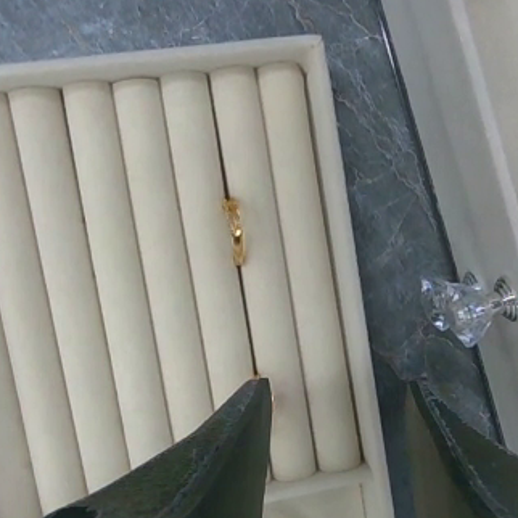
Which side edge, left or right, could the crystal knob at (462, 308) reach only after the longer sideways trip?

Left.

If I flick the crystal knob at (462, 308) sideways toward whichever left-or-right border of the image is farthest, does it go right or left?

Left.

